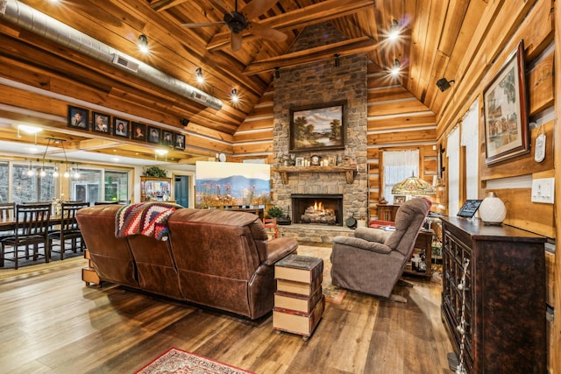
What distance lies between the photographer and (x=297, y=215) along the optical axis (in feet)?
22.0

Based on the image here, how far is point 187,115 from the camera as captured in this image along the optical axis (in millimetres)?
6035

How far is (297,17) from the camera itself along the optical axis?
165 inches

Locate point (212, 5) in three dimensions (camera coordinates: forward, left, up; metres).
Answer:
(4.27, 1.14, 3.04)

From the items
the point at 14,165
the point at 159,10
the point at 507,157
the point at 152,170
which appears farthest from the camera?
the point at 152,170

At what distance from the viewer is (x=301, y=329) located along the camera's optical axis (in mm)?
2078

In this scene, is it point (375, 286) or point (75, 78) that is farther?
point (75, 78)

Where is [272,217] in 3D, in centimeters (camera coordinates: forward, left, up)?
(650, 21, -78)

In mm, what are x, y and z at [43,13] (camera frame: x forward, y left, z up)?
(3018, 2803, 2052)

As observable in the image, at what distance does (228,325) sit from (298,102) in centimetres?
562

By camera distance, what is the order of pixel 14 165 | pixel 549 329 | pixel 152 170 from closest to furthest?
pixel 549 329, pixel 14 165, pixel 152 170

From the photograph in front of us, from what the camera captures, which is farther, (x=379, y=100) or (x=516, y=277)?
(x=379, y=100)

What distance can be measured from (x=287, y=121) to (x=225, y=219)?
5101 mm

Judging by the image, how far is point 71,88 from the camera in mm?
3955

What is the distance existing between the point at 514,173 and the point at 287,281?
5.93 feet

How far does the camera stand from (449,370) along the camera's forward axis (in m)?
1.72

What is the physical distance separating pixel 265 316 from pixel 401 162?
481 cm

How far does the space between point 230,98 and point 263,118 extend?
45.7 inches

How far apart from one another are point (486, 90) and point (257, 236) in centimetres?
240

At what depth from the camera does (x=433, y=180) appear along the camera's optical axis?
509 centimetres

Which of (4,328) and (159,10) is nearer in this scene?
(4,328)

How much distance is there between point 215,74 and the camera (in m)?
5.58

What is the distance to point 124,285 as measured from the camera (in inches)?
118
